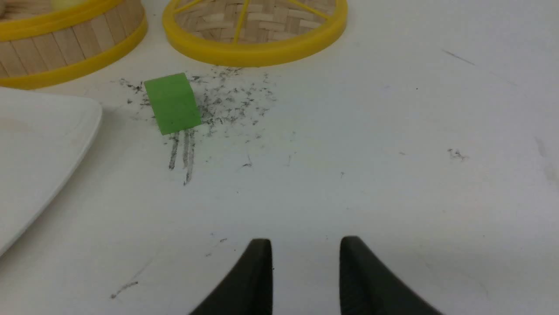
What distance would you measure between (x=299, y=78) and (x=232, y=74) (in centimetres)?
6.0

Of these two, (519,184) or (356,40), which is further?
(356,40)

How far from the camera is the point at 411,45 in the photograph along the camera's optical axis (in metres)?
0.374

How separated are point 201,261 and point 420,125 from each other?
0.183 meters

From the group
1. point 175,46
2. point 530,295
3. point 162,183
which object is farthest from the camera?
point 175,46

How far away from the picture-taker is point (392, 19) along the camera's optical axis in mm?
413

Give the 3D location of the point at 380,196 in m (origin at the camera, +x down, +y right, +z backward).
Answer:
(0.022, 0.063, -0.245)

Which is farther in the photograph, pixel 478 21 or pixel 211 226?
pixel 478 21

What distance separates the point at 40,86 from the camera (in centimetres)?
34.5

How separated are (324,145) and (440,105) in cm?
10.2

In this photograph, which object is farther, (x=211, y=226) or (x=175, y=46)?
(x=175, y=46)

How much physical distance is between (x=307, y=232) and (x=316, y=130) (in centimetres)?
9.2

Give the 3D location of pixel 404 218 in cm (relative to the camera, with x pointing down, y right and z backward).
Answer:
(3.4, 7.4, -23.2)

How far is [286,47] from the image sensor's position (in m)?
0.356

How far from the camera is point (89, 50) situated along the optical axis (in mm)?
352

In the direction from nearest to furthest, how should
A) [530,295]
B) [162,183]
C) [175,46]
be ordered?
1. [530,295]
2. [162,183]
3. [175,46]

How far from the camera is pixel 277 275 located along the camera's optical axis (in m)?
0.209

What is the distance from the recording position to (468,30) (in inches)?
15.44

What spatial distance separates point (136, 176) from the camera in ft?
0.874

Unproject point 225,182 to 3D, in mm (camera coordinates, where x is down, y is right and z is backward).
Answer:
(13, -34, -259)

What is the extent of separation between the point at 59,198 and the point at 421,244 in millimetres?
224

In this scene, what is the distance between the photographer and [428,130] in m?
0.287

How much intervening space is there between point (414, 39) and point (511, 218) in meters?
0.214
